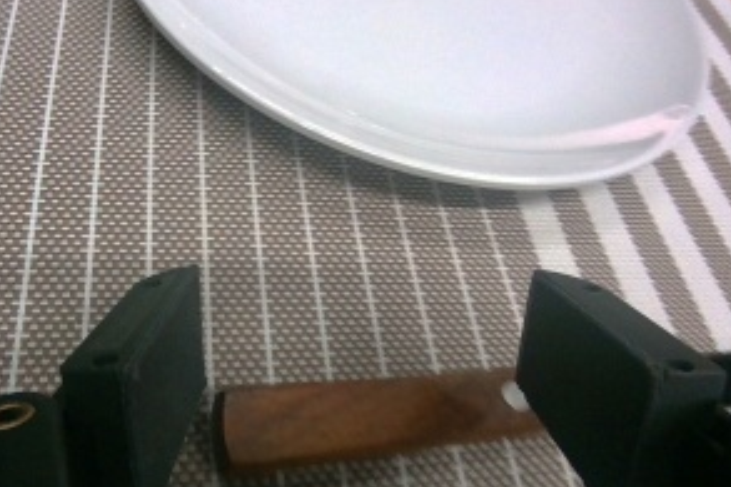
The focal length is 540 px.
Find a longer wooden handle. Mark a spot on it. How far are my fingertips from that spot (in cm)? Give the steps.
Where the fingertips would meet: pixel (360, 326), depth ≈ 11.4 cm
Longer wooden handle: pixel (298, 423), depth ≈ 10.6 cm
Forward = object depth - fingertip depth = 10.6 - 11.4 = -0.8 cm
Right of the fingertips ≈ -1.3 cm
Down from the fingertips ≈ 1.8 cm
Total distance = √(forward² + right² + down²) = √((-0.8)² + (-1.3)² + 1.8²) = 2.4 cm
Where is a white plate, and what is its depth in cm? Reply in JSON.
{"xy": [495, 88], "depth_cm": 17.6}
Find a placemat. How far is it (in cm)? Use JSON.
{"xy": [106, 176], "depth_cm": 13.4}
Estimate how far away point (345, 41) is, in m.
0.17
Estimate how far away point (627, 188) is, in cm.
17.0
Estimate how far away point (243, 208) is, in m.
0.14
